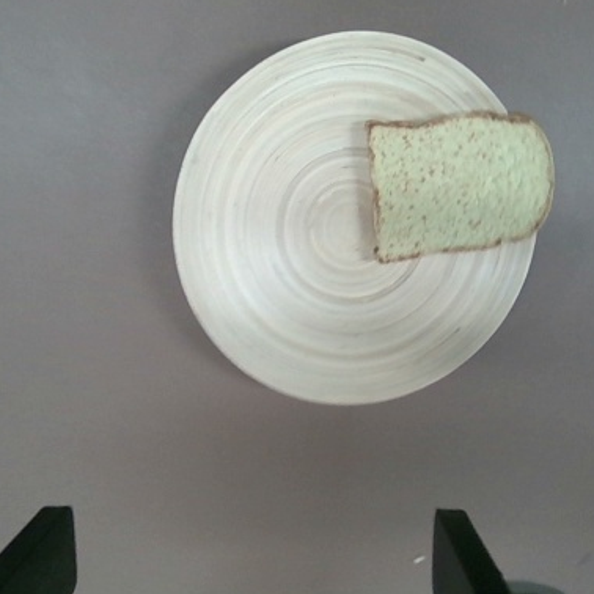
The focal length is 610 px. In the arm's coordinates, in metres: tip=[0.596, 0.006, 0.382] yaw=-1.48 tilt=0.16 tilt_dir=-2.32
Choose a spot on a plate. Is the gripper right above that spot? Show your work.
Plate: at (288, 293)
Going straight down, the gripper lands at: (234, 301)
Offset right in the image ≈ 0.048 m
Offset up in the image ≈ 0.004 m
Image right, in the arm's axes = (cos(yaw), sin(yaw)) = (cos(-1.48), sin(-1.48)) = (0.091, -0.996)
Image up, in the arm's axes = (-sin(yaw), cos(yaw)) = (0.996, 0.091)
Move = offset right * image right + offset up * image up = 0.048 * (0.091, -0.996) + 0.004 * (0.996, 0.091) = (0.008, -0.047) m
New position = tip + move = (0.596, 0.006) + (0.008, -0.047) = (0.604, -0.041) m
Length of the move = sqrt(0.008^2 + (-0.047)^2) = 0.048 m
Lined up (within 0.02 m)? 0.048 >= 0.02, so no
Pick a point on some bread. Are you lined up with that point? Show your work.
Bread: at (461, 187)
Going straight down, the gripper lands at: (234, 301)
Offset right in the image ≈ 0.186 m
Offset up in the image ≈ 0.092 m
Image right, in the arm's axes = (cos(yaw), sin(yaw)) = (cos(-1.48), sin(-1.48)) = (0.091, -0.996)
Image up, in the arm's axes = (-sin(yaw), cos(yaw)) = (0.996, 0.091)
Move = offset right * image right + offset up * image up = 0.186 * (0.091, -0.996) + 0.092 * (0.996, 0.091) = (0.109, -0.177) m
New position = tip + move = (0.596, 0.006) + (0.109, -0.177) = (0.705, -0.171) m
Length of the move = sqrt(0.109^2 + (-0.177)^2) = 0.208 m
Lined up (within 0.02 m)? 0.208 >= 0.02, so no
